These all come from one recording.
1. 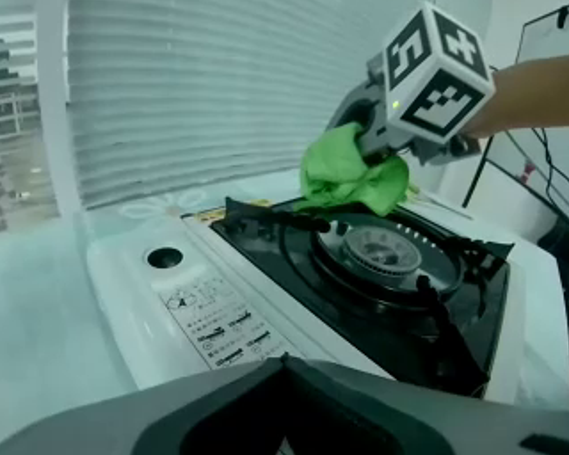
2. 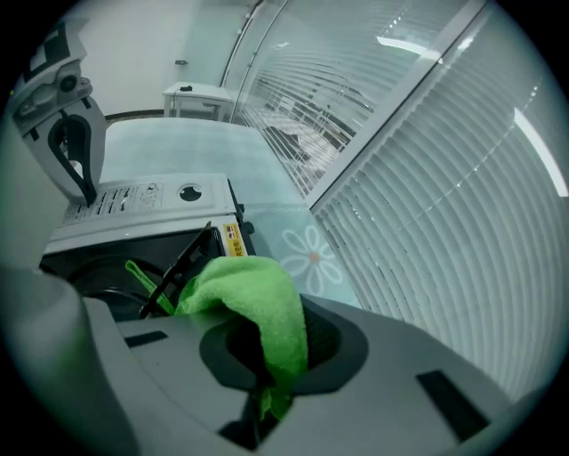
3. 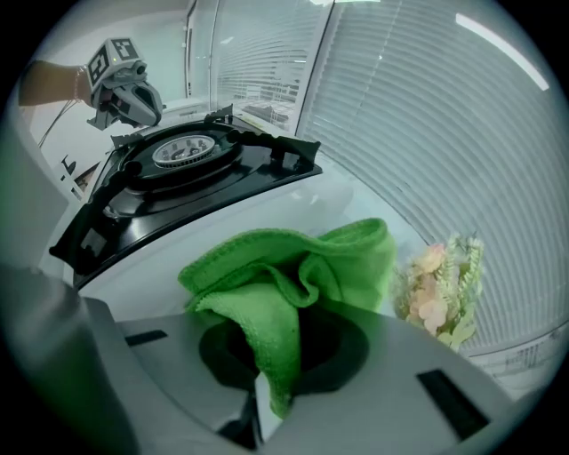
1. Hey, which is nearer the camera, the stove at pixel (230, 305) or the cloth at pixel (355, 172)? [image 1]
The stove
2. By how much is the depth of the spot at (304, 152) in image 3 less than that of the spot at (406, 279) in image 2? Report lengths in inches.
3.4 inches
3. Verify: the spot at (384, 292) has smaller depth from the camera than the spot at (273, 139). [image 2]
Yes
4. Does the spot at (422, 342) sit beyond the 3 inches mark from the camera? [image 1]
Yes
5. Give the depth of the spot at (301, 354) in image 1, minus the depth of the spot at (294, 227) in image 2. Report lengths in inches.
-6.5 inches
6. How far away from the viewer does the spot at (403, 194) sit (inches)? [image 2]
7.7 inches
